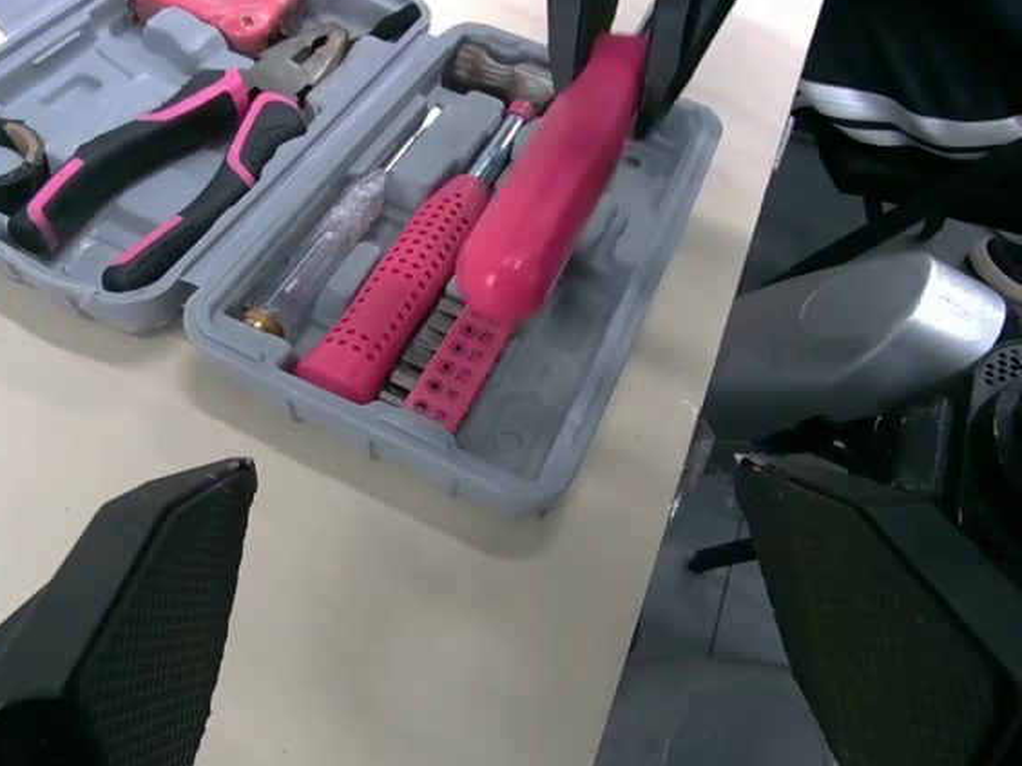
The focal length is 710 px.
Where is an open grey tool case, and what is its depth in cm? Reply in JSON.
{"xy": [462, 460], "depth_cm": 18.5}
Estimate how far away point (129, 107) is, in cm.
25.6
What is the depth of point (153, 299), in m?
0.20
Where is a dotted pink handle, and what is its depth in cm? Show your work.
Location: (399, 296)
Opposite edges: (376, 267), (431, 311)
Size in the image = sqrt((431 - 376)^2 + (311 - 267)^2) = 70 px
Physical size ≈ 2.2 cm
Distance = focal length * physical size / size in the image = 710 * 2.2 / 70 = 22.3 cm
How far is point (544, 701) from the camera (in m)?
0.17
